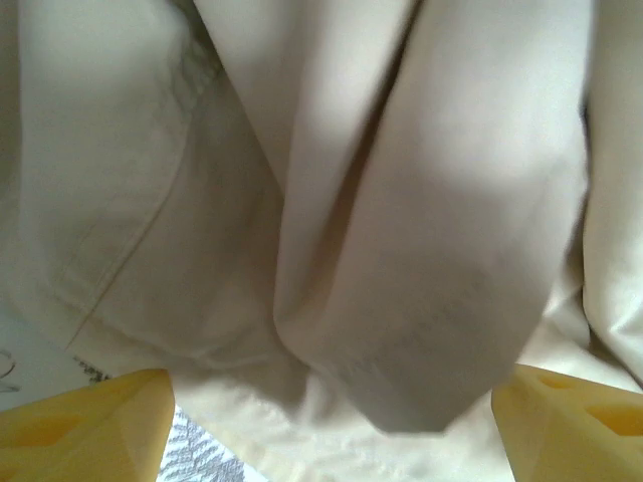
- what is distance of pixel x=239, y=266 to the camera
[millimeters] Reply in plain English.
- Roughly 100 mm from the viewpoint.
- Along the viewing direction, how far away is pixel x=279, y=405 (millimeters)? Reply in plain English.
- Around 102 mm.
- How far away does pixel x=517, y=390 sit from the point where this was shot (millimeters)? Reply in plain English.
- Its depth is about 82 mm.
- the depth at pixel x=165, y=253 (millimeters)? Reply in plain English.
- 94 mm.
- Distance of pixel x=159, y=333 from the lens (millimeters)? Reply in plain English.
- About 95 mm.
